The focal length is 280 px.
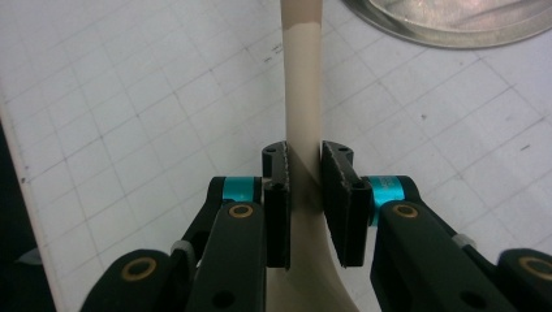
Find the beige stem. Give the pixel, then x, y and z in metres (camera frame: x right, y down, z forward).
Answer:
(303, 130), at (0.010, -0.009, 0.099)

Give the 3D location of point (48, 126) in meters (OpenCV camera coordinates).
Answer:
(-0.135, -0.018, 0.167)

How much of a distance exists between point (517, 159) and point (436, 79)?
50mm

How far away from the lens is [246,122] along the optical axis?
0.15 meters

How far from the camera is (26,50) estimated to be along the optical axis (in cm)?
18.7

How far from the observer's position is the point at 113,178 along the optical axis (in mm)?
151

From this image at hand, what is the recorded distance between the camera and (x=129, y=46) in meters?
0.17

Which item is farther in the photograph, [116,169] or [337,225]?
[116,169]

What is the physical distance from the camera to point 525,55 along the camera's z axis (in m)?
0.14

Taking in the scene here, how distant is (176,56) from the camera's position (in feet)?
0.54

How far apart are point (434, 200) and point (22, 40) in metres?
0.27

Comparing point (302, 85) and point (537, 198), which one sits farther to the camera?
point (537, 198)

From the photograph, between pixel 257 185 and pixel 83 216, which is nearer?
pixel 257 185

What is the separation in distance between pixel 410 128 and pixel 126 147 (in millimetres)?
148

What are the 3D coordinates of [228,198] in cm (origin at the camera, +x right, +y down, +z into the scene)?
(-1.4, 1.2, 8.2)

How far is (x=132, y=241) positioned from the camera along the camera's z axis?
0.14 metres

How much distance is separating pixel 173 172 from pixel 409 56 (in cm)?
13.6

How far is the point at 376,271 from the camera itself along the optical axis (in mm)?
71
